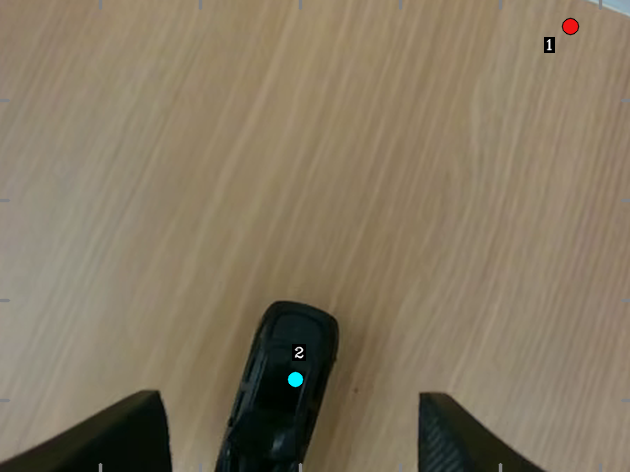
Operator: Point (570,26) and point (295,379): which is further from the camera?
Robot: Looks like point (570,26).
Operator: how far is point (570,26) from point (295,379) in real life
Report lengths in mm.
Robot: Somewhere around 179 mm.
